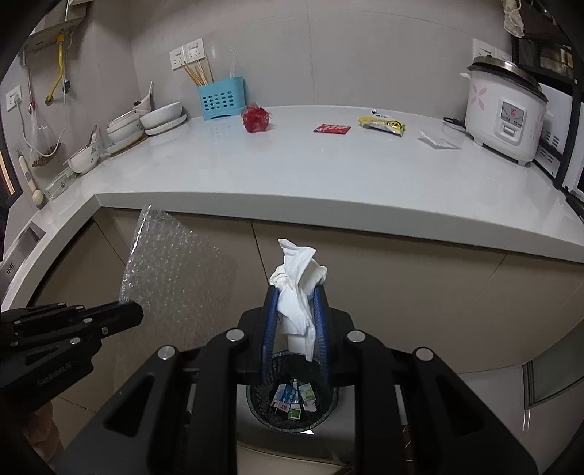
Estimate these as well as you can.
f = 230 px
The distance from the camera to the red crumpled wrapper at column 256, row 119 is 16.6 in.
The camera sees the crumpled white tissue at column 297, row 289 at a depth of 4.2 in.
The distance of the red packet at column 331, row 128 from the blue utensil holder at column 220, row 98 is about 17.4 in.
